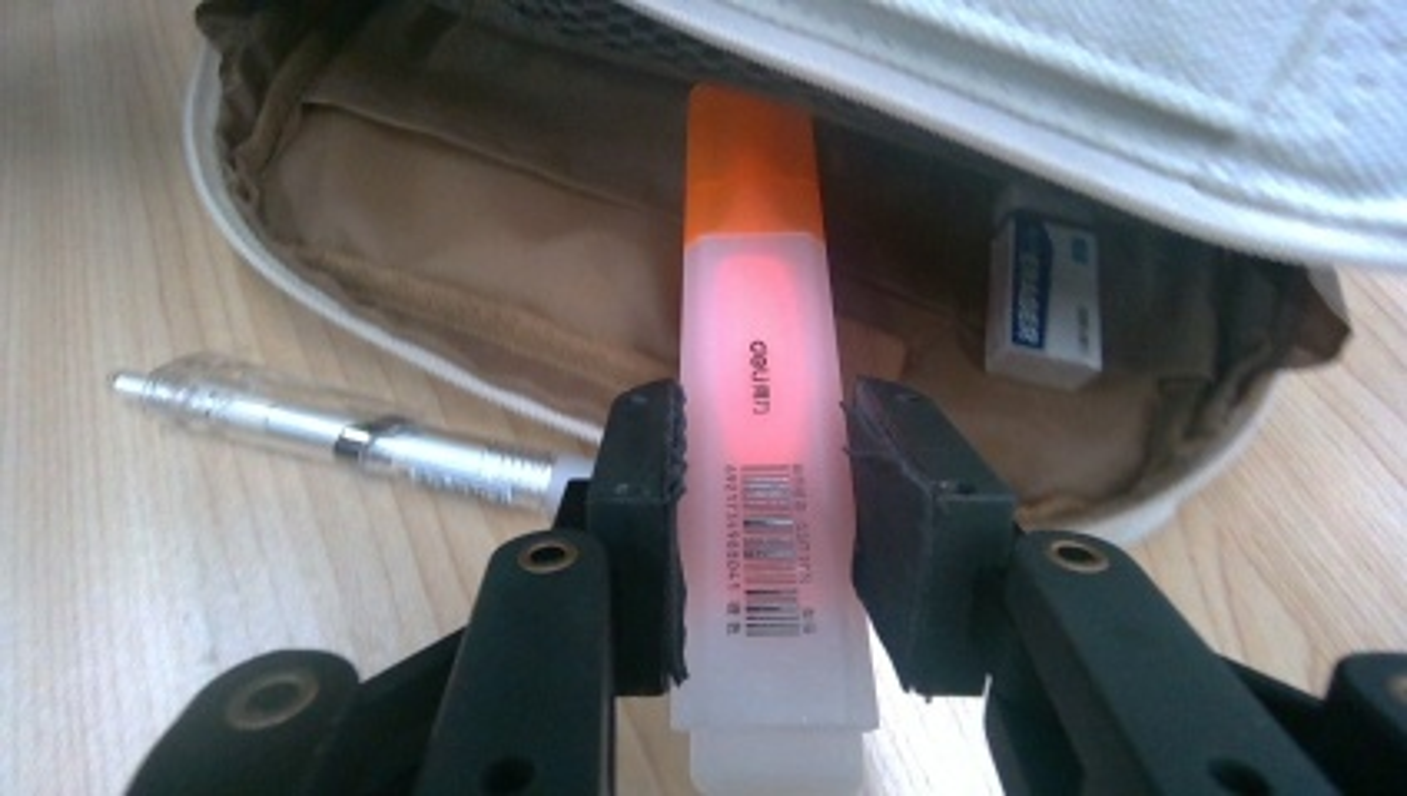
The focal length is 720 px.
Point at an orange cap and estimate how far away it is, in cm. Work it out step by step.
Position in the image: (754, 157)
Opposite edges: (685, 165), (817, 165)
Size in pixels = 817 - 685 = 132 px
True size ~ 2.0 cm
Distance = focal length * true size / size in pixels = 720 * 2.0 / 132 = 10.9 cm
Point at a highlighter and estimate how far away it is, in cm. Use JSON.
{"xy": [754, 412], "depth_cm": 8.5}
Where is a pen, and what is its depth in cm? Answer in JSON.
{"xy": [336, 436], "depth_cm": 14.4}
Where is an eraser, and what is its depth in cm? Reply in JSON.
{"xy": [1043, 296], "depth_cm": 13.5}
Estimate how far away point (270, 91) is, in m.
0.154
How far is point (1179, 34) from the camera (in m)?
0.076
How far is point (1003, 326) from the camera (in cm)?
13.4
